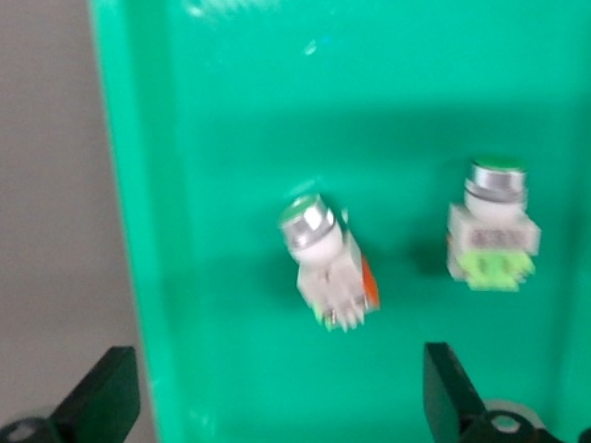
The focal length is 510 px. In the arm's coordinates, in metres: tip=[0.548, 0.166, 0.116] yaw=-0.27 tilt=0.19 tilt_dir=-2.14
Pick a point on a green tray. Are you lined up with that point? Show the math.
Green tray: pixel (347, 49)
Going straight down, the gripper lands at: (303, 262)
Error right in the image ≈ 0.023 m
Error up in the image ≈ 0.102 m
Image right, in the arm's axes = (cos(yaw), sin(yaw)) = (cos(-0.27), sin(-0.27)) = (0.964, -0.267)
Image up, in the arm's axes = (-sin(yaw), cos(yaw)) = (0.267, 0.964)
Move = error right × image right + error up × image up = 0.023 × (0.964, -0.267) + 0.102 × (0.267, 0.964) = (0.049, 0.092) m
New position = tip + move = (0.548, 0.166) + (0.049, 0.092) = (0.597, 0.258) m
Distance to move = √(0.049² + 0.092²) = 0.104 m
Lined up (within 0.02 m)? 0.104 ≥ 0.02, so no
